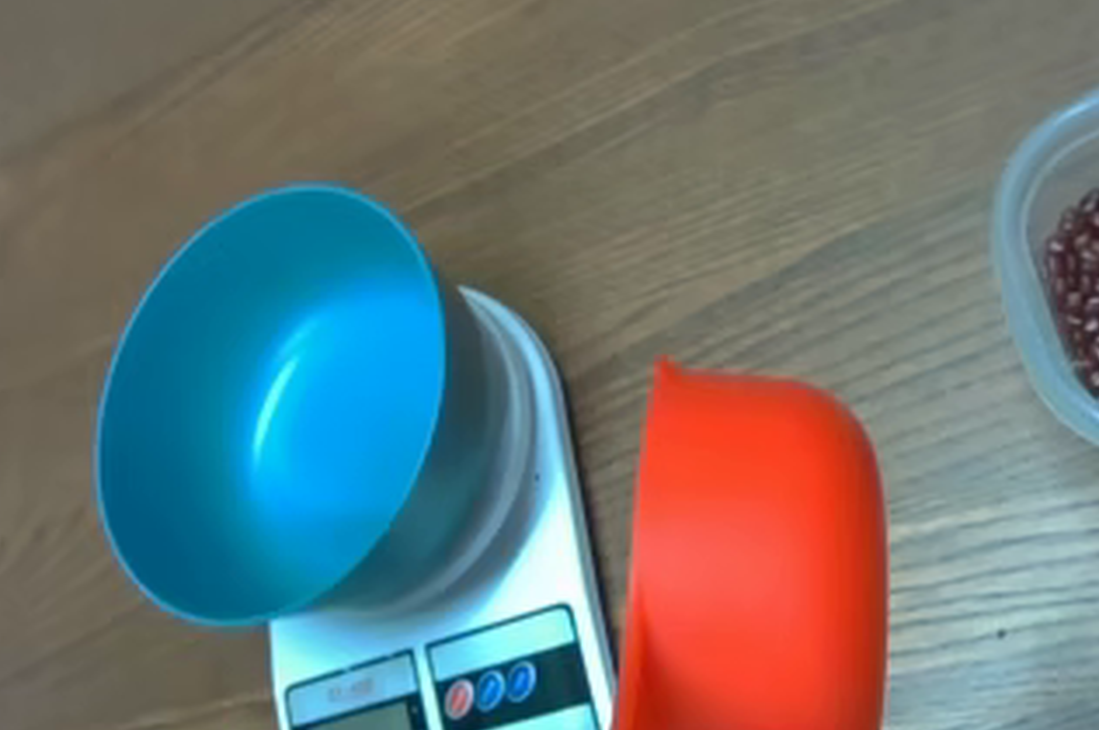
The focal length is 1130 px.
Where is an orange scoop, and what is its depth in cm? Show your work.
Location: (749, 714)
Edge pixels: (630, 603), (886, 633)
Apparent size = sqrt((886 - 630)^2 + (633 - 603)^2) = 258 px
Physical size ≈ 2.8 cm
Distance from the camera = focal length * physical size / apparent size = 1130 * 2.8 / 258 = 12.3 cm
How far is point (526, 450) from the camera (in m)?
0.448
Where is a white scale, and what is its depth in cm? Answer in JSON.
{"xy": [446, 686], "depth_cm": 44.8}
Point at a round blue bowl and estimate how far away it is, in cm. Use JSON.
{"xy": [300, 418], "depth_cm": 48.5}
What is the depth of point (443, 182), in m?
0.543
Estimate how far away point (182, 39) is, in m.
0.637
